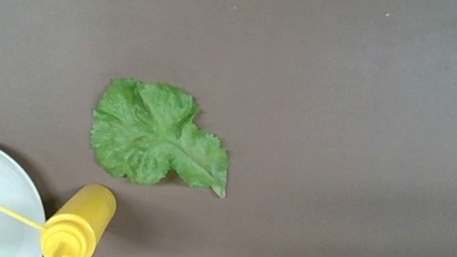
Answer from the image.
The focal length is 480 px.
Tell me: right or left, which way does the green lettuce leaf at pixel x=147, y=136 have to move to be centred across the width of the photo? right
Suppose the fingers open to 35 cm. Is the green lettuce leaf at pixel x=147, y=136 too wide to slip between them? No.
